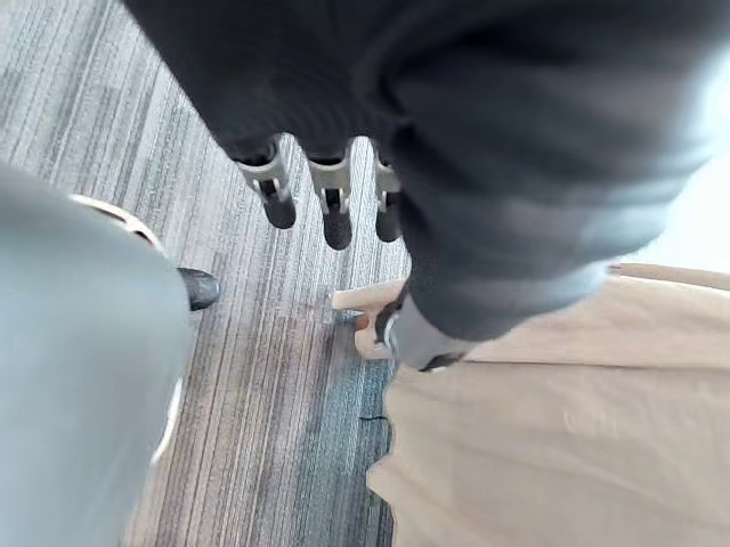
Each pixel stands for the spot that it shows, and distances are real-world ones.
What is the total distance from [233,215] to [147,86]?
23.2 cm

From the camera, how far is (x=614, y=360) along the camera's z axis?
0.251 m

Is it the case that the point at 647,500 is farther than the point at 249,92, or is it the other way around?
the point at 647,500

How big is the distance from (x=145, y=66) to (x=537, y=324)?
66.9 cm

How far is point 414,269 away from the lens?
82 mm

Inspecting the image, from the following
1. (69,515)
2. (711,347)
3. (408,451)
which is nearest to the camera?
(69,515)

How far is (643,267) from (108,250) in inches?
13.69

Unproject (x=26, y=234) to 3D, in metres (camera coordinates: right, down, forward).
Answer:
(-0.094, -0.014, 0.091)

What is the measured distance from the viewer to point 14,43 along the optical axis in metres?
0.464

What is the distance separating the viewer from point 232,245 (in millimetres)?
563

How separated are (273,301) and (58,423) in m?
0.503

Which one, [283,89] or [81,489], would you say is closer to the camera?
[283,89]

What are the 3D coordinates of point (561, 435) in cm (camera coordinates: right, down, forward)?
(14.7, 12.0, 27.3)

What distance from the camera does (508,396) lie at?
1.033ft

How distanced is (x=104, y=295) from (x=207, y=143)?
546 millimetres

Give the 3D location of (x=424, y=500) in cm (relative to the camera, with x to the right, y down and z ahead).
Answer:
(5.3, 23.2, 37.1)

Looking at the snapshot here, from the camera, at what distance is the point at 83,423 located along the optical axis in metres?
0.096

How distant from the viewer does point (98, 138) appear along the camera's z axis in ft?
1.636

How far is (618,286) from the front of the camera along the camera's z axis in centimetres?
25.0

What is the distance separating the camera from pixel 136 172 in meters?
0.514

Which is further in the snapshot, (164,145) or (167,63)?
(164,145)

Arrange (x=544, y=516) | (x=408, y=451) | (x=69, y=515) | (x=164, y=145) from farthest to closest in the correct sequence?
(x=164, y=145) → (x=408, y=451) → (x=544, y=516) → (x=69, y=515)

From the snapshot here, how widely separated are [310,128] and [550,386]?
28.9 cm
